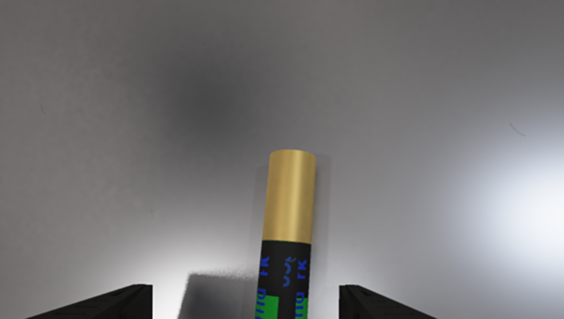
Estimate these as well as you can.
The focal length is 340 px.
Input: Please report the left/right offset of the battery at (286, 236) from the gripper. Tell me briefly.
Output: Probably 1.4 centimeters right.
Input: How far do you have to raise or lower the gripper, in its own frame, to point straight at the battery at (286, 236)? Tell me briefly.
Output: Around 2.6 centimeters up, I think.
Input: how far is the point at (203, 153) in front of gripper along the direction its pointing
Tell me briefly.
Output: About 3.6 centimeters.
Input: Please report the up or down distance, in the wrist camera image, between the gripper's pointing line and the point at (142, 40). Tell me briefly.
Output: Roughly 11.3 centimeters up.
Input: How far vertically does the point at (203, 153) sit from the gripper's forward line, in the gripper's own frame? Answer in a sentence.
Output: Go 5.4 centimeters up.
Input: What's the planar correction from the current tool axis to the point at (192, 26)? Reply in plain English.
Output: Needs 3.3 centimeters left and 12.0 centimeters up to point at the point at (192, 26).
